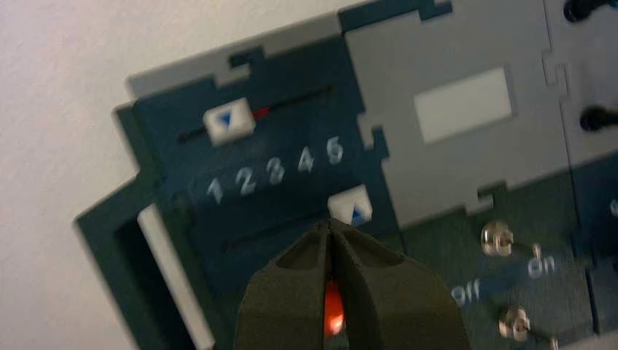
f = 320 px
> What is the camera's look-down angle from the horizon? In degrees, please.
79
